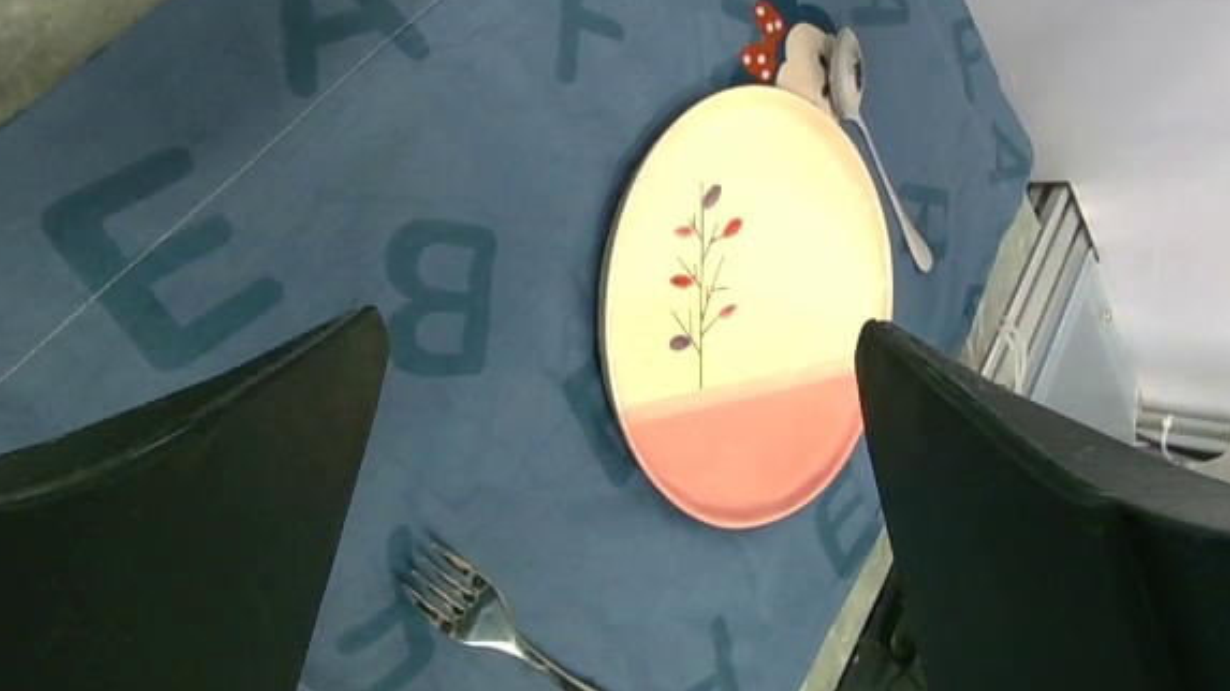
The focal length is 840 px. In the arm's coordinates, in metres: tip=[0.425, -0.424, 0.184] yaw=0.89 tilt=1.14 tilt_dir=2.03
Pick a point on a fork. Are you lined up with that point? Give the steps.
Fork: at (445, 584)
Spot straight below the gripper: (295, 318)
Gap right in the image: about 0.057 m
Gap up in the image: about -0.094 m
Image right, in the arm's axes = (cos(yaw), sin(yaw)) = (cos(0.89), sin(0.89)) = (0.629, 0.777)
Image up, in the arm's axes = (-sin(yaw), cos(yaw)) = (-0.777, 0.629)
Move = gap right * image right + gap up * image up = 0.057 * (0.629, 0.777) + (-0.094) * (-0.777, 0.629) = (0.109, -0.015) m
Goal = tip + move = (0.425, -0.424) + (0.109, -0.015) = (0.534, -0.439) m
Distance to move = sqrt(0.109^2 + (-0.015)^2) = 0.110 m
Lined up (within 0.02 m)? 0.110 >= 0.02, so no
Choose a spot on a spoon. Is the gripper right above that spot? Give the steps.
Spoon: at (846, 69)
Spot straight below the gripper: (295, 318)
Gap right in the image: about 0.276 m
Gap up in the image: about 0.134 m
Image right, in the arm's axes = (cos(yaw), sin(yaw)) = (cos(0.89), sin(0.89)) = (0.629, 0.777)
Image up, in the arm's axes = (-sin(yaw), cos(yaw)) = (-0.777, 0.629)
Move = gap right * image right + gap up * image up = 0.276 * (0.629, 0.777) + 0.134 * (-0.777, 0.629) = (0.069, 0.299) m
Goal = tip + move = (0.425, -0.424) + (0.069, 0.299) = (0.494, -0.125) m
Distance to move = sqrt(0.069^2 + 0.299^2) = 0.307 m
Lined up (within 0.02 m)? 0.307 >= 0.02, so no
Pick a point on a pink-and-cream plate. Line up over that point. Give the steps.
Pink-and-cream plate: at (750, 245)
Spot straight below the gripper: (295, 318)
Gap right in the image: about 0.210 m
Gap up in the image: about 0.036 m
Image right, in the arm's axes = (cos(yaw), sin(yaw)) = (cos(0.89), sin(0.89)) = (0.629, 0.777)
Image up, in the arm's axes = (-sin(yaw), cos(yaw)) = (-0.777, 0.629)
Move = gap right * image right + gap up * image up = 0.210 * (0.629, 0.777) + 0.036 * (-0.777, 0.629) = (0.104, 0.186) m
Goal = tip + move = (0.425, -0.424) + (0.104, 0.186) = (0.529, -0.238) m
Distance to move = sqrt(0.104^2 + 0.186^2) = 0.213 m
Lined up already (within 0.02 m)? 0.213 >= 0.02, so no
